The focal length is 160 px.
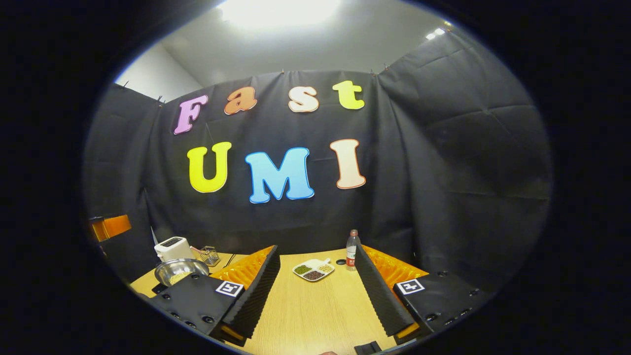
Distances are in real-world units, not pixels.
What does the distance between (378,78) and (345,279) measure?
1.43 m

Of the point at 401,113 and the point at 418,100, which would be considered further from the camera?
the point at 401,113

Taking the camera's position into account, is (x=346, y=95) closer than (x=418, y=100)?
No

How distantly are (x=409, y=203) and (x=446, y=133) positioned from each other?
506 mm

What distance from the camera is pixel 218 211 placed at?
777 mm

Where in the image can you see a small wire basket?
(209, 256)

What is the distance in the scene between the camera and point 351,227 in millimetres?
862

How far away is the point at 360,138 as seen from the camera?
879 mm

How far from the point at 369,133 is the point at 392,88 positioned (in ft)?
1.33

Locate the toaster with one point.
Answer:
(171, 247)

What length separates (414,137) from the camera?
0.72m

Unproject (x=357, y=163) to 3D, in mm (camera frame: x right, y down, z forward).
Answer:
(230, -112, 873)

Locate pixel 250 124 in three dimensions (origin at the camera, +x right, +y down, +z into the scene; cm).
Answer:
(-38.6, -37.8, 81.0)

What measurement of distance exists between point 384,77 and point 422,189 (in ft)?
2.97

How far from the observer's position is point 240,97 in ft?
2.65

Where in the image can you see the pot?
(182, 270)

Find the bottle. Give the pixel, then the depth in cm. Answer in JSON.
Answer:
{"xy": [351, 249], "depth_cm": 58.2}

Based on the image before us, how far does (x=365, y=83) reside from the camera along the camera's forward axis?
0.90 m

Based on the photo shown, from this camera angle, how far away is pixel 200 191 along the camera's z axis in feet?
2.50

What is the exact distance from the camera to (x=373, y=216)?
2.851ft
